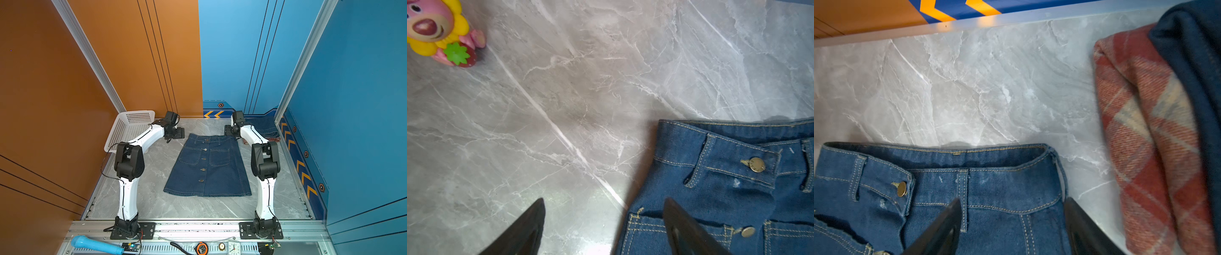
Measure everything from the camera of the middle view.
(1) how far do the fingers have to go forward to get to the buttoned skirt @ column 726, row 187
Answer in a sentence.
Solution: The axial distance from the jaws to the buttoned skirt @ column 726, row 187 is 58 millimetres.
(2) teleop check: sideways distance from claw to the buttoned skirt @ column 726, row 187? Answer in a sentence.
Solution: The left/right gap between the gripper fingers and the buttoned skirt @ column 726, row 187 measures 147 millimetres to the right.
